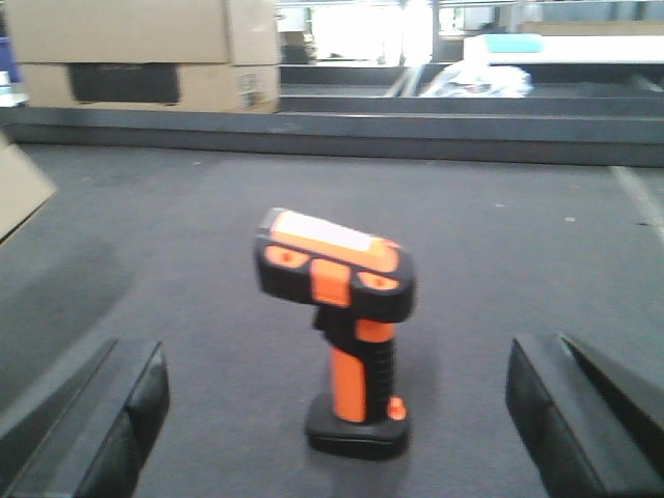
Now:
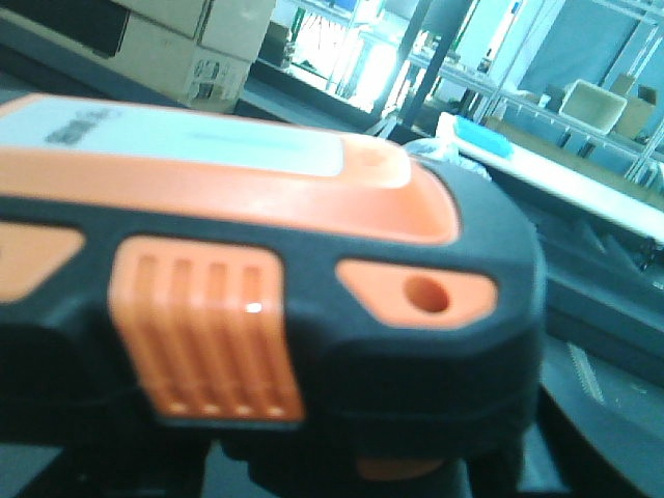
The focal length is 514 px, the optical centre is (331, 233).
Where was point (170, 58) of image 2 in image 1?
[217, 84]
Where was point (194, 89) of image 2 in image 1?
[242, 101]
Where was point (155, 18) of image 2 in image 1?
[195, 60]
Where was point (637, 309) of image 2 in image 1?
out of view
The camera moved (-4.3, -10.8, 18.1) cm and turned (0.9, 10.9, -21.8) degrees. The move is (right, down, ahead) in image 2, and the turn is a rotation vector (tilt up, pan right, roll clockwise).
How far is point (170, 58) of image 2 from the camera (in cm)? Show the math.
Same point in image 1: (217, 84)
Lens distortion: small
With the camera's turn undone = (217, 84) rotated by (-0.9, -10.9, 21.8) degrees = (179, 33)
Disparity in y = 33 - 58 = -25 px
Pixels from centre = 33 - 233 = -200 px
Depth = (focal length × move down - pixels from centre × move ahead) / disparity = (514 × (-10.8) - (-200) × 18.1) / (-25) = (-5551.2 - (-3620)) / (-25) = -1931.2 / (-25) = 77.2 cm
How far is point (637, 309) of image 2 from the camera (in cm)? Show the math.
Same point in image 1: out of view, so can't triangulate
Estimated depth ≈ 95.4 cm
